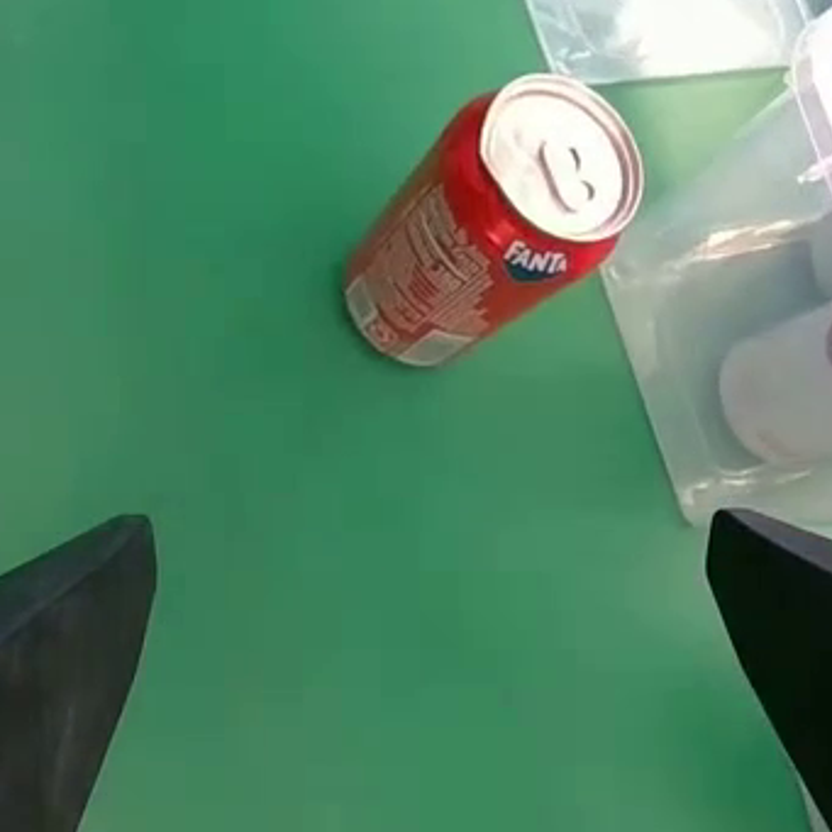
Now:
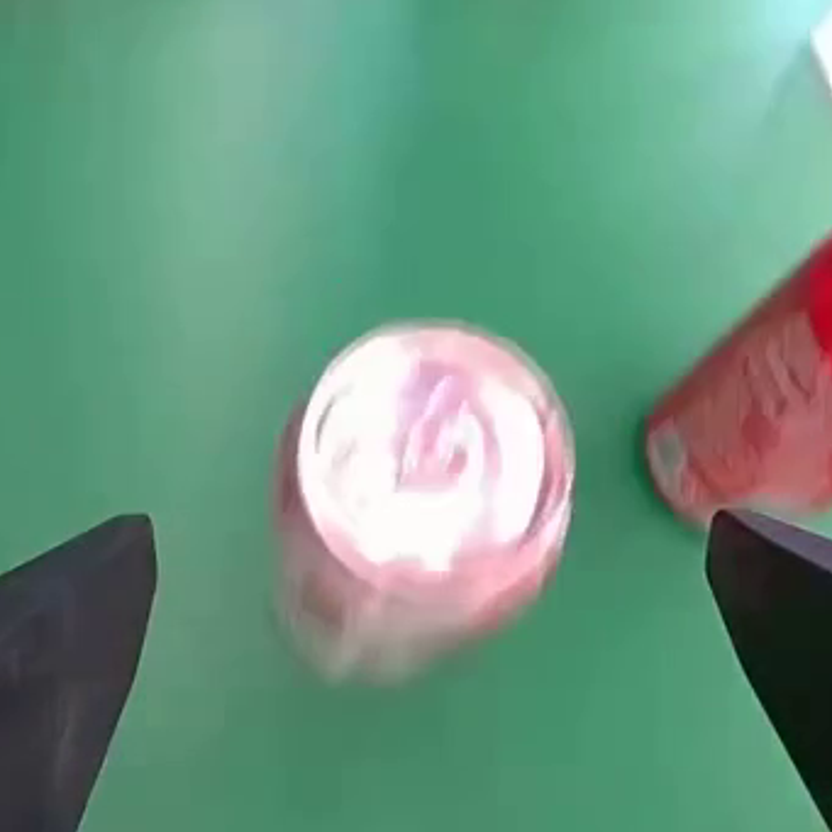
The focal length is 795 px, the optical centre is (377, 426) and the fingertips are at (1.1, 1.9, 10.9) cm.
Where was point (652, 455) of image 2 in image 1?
[350, 307]
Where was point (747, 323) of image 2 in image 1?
[408, 187]
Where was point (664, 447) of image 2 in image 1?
[358, 301]
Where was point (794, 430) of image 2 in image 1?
[447, 284]
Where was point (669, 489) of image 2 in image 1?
[368, 333]
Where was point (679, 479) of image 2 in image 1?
[373, 326]
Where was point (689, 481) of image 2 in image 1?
[381, 328]
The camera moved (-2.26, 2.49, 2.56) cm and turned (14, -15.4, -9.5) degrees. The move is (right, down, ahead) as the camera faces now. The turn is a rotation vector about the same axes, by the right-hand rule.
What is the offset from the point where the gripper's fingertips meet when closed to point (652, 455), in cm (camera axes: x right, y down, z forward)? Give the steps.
Match in image 1: (350, 307)
Lens distortion: small
Without the rotation = (350, 307) rotated by (-14, 15.4, 9.5) degrees = (571, 517)
Parallax in x = 571 − 652 = -81 px
Pixels from centre = 571 − 377 = 194 px
Depth = (focal length × move right − pixels from centre × move ahead) ÷ parallax = (795 × (-2.26) − 194 × 2.56) ÷ (-81) = (-1796.7 − 496.64) ÷ (-81) = -2293.34 ÷ (-81) = 28.3 cm
Right of the camera = (x − centre x) × depth ÷ focal length = (652 − 377) × 28.3 ÷ 795 = 9.8 cm
Down from the camera = (y − centre y) × depth ÷ focal length = (455 − 426) × 28.3 ÷ 795 = 1.0 cm
From the fingertips = (right, down, depth) − fingertips = (9.8, 1.0, 28.3) − (1.1, 1.9, 10.9) = (8.7, -0.9, 17.4) cm
Between the fingers? no
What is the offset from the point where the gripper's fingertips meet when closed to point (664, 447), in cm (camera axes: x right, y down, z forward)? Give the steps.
Match in image 1: (358, 301)
Lens distortion: small
Without the rotation = (358, 301) rotated by (-14, 15.4, 9.5) degrees = (580, 513)
Parallax in x = 580 − 664 = -84 px
Pixels from centre = 580 − 377 = 203 px
Depth = (focal length × move right − pixels from centre × move ahead) ÷ parallax = (795 × (-2.26) − 203 × 2.56) ÷ (-84) = (-1796.7 − 519.68) ÷ (-84) = -2316.38 ÷ (-84) = 27.6 cm
Right of the camera = (x − centre x) × depth ÷ focal length = (664 − 377) × 27.6 ÷ 795 = 10.0 cm
Down from the camera = (y − centre y) × depth ÷ focal length = (447 − 426) × 27.6 ÷ 795 = 0.7 cm
From the fingertips = (right, down, depth) − fingertips = (10.0, 0.7, 27.6) − (1.1, 1.9, 10.9) = (8.9, -1.2, 16.7) cm
Between the fingers? no
